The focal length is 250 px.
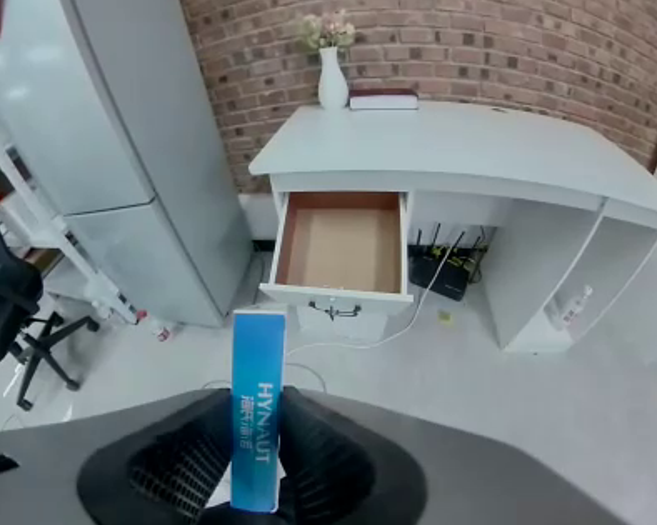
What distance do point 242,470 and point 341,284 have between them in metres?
0.568

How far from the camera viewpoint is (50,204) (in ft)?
1.837

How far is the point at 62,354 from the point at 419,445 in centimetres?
180.1

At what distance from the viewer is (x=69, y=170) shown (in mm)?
469

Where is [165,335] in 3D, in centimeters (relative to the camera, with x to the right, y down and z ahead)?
(-76.7, 36.8, 102.0)

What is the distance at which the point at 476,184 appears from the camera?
499 mm

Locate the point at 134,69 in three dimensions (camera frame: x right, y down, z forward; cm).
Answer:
(-47.0, -52.8, 43.3)

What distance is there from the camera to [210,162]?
0.895 metres

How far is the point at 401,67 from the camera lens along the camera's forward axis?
2.674 feet

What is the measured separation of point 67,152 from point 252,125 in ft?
2.465

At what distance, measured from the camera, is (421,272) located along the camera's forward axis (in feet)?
4.140

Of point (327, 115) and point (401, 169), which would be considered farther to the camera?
point (327, 115)

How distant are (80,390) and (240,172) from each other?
55.65 inches

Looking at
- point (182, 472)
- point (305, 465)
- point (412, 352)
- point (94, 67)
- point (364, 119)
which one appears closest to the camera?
point (182, 472)

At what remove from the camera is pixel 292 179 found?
1.726 feet

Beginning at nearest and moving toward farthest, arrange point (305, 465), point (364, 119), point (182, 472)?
point (182, 472)
point (305, 465)
point (364, 119)

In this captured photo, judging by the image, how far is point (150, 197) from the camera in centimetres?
57.6

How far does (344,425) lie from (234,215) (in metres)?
1.210

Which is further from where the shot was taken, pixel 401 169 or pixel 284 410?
pixel 401 169

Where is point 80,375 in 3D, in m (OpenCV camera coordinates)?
(-1.229, 0.616, 0.825)

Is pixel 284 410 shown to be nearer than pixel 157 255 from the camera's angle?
Yes

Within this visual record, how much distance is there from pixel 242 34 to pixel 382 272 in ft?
3.219

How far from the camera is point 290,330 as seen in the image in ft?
3.503
